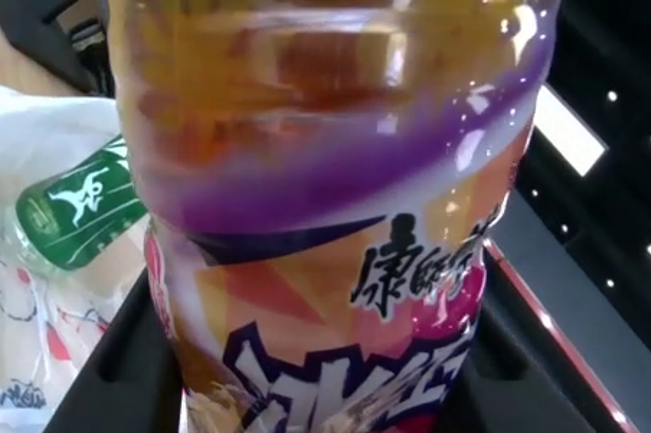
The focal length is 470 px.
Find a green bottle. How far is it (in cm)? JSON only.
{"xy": [78, 209], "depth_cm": 32.4}
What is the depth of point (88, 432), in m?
0.069
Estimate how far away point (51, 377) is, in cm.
29.1
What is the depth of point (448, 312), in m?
0.071
